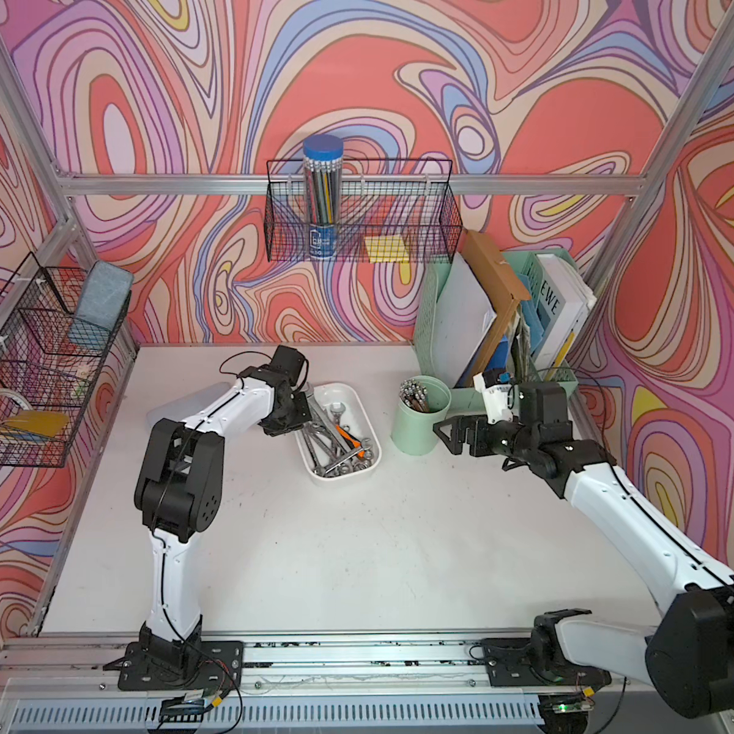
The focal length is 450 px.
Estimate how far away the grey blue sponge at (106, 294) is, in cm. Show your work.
Real size ~ 11.3 cm
Edge pixels: (94, 323), (118, 266)
Apparent size = sqrt((118 - 94)**2 + (323 - 266)**2) = 62 px
Distance = focal length * real size / apparent size = 450 * 11.3 / 62 = 82.0 cm
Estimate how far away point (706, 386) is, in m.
0.78
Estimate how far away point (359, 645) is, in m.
0.79
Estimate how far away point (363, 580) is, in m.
0.84
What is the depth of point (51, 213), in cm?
91.7
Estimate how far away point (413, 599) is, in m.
0.82
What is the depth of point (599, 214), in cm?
97.8
